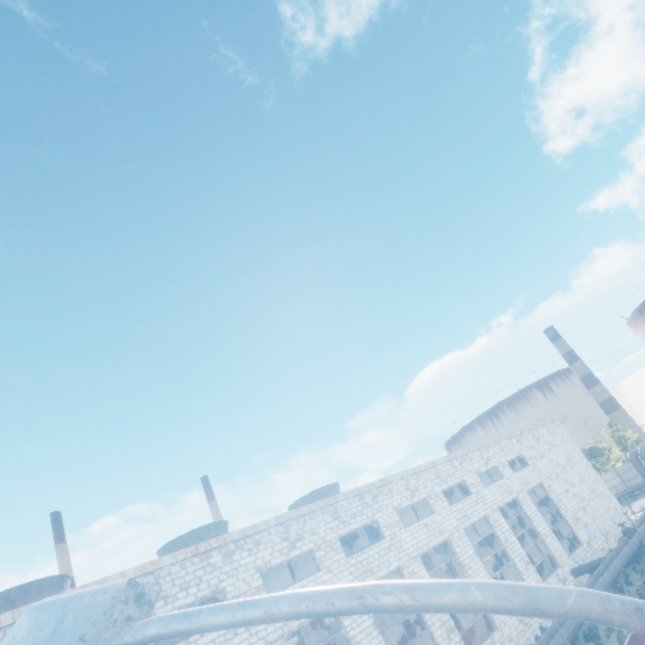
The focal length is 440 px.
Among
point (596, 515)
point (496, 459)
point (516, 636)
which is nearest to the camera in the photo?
point (516, 636)

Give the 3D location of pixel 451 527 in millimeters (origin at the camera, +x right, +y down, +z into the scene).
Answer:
(7825, 12575, 24954)

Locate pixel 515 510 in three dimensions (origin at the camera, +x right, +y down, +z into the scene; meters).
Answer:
(14.56, 14.30, 30.80)

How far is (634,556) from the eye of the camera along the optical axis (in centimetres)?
2633

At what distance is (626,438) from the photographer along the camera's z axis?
53090 millimetres

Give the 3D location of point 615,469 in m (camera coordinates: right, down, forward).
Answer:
(37.76, 19.19, 52.24)

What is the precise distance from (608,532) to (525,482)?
31.4 feet

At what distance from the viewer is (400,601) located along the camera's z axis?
3.51 ft

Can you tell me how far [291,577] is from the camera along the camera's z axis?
3663 centimetres

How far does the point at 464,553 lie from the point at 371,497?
6.80m

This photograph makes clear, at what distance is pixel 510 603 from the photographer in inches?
39.5

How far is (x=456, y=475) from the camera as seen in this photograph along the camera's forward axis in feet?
93.1

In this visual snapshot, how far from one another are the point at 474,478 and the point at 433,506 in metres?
5.39

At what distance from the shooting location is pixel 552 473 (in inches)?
1373

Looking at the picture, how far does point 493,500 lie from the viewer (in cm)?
2863

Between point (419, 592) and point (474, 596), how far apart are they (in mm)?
137

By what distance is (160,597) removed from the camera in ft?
51.3

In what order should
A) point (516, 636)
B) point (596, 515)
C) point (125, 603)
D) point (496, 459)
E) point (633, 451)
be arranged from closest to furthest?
1. point (125, 603)
2. point (516, 636)
3. point (496, 459)
4. point (596, 515)
5. point (633, 451)

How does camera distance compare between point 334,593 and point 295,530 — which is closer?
point 334,593

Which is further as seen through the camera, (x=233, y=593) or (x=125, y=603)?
(x=233, y=593)

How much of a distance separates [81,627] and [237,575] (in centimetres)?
1848

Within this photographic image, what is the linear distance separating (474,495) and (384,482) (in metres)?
8.02

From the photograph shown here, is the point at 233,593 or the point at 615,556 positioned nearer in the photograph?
the point at 233,593
